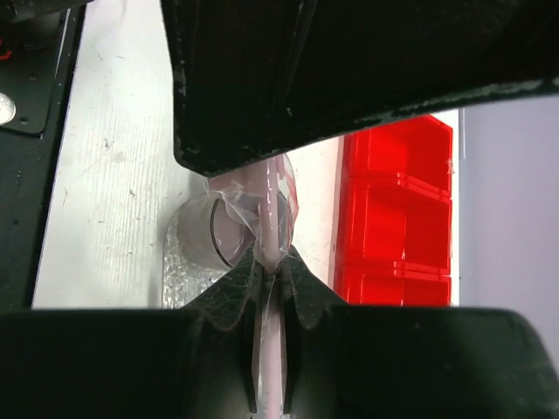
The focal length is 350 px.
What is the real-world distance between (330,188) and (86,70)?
0.33 meters

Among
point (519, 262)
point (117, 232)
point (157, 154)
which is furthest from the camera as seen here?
point (519, 262)

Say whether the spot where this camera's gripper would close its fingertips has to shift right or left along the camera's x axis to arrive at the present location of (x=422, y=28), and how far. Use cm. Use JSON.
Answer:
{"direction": "right", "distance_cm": 2.5}

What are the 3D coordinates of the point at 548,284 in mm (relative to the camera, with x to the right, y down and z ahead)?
(478, 134, 601)

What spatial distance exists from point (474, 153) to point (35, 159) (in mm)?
794

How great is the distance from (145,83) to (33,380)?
375 mm

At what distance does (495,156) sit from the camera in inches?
28.08

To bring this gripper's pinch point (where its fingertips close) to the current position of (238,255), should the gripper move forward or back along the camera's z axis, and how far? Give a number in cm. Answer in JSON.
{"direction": "forward", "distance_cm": 14.8}

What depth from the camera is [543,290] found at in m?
0.60

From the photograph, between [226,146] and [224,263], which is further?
[224,263]

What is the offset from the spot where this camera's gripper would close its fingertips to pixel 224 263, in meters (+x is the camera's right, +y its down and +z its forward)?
(-0.042, 0.027, 0.140)

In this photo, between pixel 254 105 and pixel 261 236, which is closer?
pixel 254 105

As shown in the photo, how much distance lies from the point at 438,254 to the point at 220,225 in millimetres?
385

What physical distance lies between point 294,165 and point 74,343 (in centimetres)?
43.9

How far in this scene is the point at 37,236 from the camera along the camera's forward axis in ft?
0.95

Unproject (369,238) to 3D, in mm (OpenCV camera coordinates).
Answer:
(142, 47, 531)

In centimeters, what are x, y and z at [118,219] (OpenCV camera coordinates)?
(-15.3, 1.1, 32.9)

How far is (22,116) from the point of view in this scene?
11.30 inches

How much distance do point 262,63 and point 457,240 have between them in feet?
2.44

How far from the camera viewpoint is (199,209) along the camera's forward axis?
1.022 feet

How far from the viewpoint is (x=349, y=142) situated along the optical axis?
1.654 ft

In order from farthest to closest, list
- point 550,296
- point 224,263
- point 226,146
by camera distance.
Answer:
point 550,296
point 224,263
point 226,146

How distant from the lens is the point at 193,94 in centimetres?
7.7

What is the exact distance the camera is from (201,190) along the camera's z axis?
1.250 feet

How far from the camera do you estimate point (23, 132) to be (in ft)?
0.94

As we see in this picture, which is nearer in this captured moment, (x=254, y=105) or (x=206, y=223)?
(x=254, y=105)

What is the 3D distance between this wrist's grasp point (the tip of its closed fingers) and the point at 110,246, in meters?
0.23
